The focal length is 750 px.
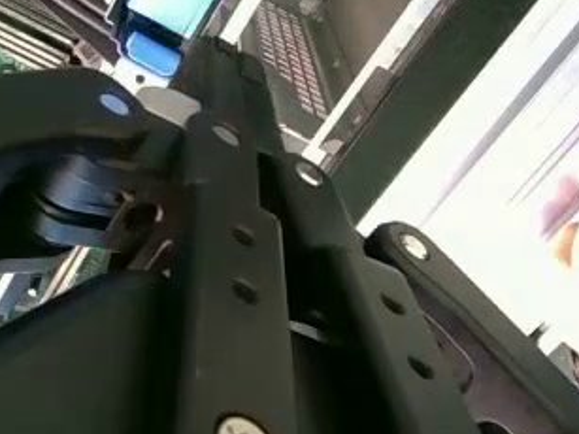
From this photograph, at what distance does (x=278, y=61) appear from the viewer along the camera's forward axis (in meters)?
0.291

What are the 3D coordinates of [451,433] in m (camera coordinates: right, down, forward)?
(0.016, 0.022, 0.083)

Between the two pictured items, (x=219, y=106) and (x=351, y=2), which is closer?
(x=219, y=106)

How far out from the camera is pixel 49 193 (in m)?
0.106

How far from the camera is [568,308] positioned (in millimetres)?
463

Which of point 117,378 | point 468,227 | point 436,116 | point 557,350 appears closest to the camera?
point 117,378

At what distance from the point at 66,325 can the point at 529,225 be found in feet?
1.417

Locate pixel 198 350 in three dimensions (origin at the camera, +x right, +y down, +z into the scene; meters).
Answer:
(-0.009, 0.013, 0.074)

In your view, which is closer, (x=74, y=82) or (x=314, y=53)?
(x=74, y=82)

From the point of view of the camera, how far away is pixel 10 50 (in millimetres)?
358

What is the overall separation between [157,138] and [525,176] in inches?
14.69

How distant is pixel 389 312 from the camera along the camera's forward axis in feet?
0.322

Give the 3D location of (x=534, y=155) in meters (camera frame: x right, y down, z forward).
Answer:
(0.137, -0.036, 0.448)

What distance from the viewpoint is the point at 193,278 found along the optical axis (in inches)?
3.30

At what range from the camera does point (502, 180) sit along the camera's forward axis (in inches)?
17.95

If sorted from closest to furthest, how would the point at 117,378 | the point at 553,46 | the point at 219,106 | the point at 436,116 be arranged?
the point at 117,378 < the point at 219,106 < the point at 436,116 < the point at 553,46

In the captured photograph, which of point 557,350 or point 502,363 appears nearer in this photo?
point 502,363

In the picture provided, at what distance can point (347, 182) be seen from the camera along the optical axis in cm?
23.7

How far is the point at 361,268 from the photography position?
0.343ft

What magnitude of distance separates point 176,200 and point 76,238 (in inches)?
0.77

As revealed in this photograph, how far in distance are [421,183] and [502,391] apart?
13.73 inches

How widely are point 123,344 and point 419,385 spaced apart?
1.29 inches

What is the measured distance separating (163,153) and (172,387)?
0.167 feet
